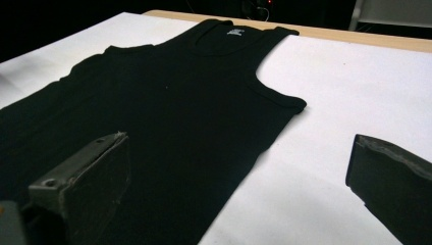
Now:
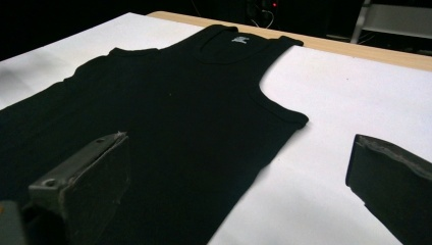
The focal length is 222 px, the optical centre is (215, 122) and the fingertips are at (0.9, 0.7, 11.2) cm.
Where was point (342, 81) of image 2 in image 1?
[340, 65]
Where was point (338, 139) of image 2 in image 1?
[337, 121]
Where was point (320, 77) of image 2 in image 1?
[317, 63]
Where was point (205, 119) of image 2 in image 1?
[202, 110]
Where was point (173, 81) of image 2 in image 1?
[169, 74]
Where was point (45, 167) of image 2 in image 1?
[43, 165]
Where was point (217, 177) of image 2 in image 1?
[216, 164]
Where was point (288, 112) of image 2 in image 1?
[285, 98]
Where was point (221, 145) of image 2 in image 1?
[219, 133]
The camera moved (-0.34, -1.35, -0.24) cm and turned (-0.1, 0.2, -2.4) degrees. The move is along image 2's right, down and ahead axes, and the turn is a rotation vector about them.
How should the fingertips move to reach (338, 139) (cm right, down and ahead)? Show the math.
Match in image 1: (337, 121)
Lens distortion: small
Corrected for the turn = (337, 121) rotated by (0.1, -0.2, 2.4) degrees = (336, 126)
Shift in y = 126 − 139 = -13 px
Pixels from centre = 126 − 122 = 4 px
Depth = (focal length × move down − pixels from centre × move ahead) ÷ shift = (222 × (-1.35) − 4 × (-0.24)) ÷ (-13) = (-299.7 − (-0.96)) ÷ (-13) = -298.74 ÷ (-13) = 23.0 cm
Right of the camera = (x − centre x) × depth ÷ focal length = (338 − 215) × 23.0 ÷ 222 = 12.7 cm
Down from the camera = (y − centre y) × depth ÷ focal length = (139 − 122) × 23.0 ÷ 222 = 1.8 cm
From the fingertips = (right, down, depth) − fingertips = (12.7, 1.8, 23.0) − (0.9, 0.7, 11.2) = (11.8, 1.1, 11.8) cm
If I closed now, would that point be between the fingertips? no
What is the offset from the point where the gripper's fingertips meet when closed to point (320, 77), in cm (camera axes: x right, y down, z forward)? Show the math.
Match in image 1: (317, 63)
Lens distortion: small
Corrected for the turn = (317, 63) rotated by (0.1, -0.2, 2.4) degrees = (318, 67)
Shift in y = 67 − 77 = -10 px
Pixels from centre = 67 − 122 = -55 px
Depth = (focal length × move down − pixels from centre × move ahead) ÷ shift = (222 × (-1.35) − (-55) × (-0.24)) ÷ (-10) = (-299.7 − 13.2) ÷ (-10) = -312.9 ÷ (-10) = 31.3 cm
Right of the camera = (x − centre x) × depth ÷ focal length = (320 − 215) × 31.3 ÷ 222 = 14.8 cm
Down from the camera = (y − centre y) × depth ÷ focal length = (77 − 122) × 31.3 ÷ 222 = -6.3 cm
From the fingertips = (right, down, depth) − fingertips = (14.8, -6.3, 31.3) − (0.9, 0.7, 11.2) = (13.9, -7.0, 20.1) cm
If I closed now, would that point be between the fingertips? no
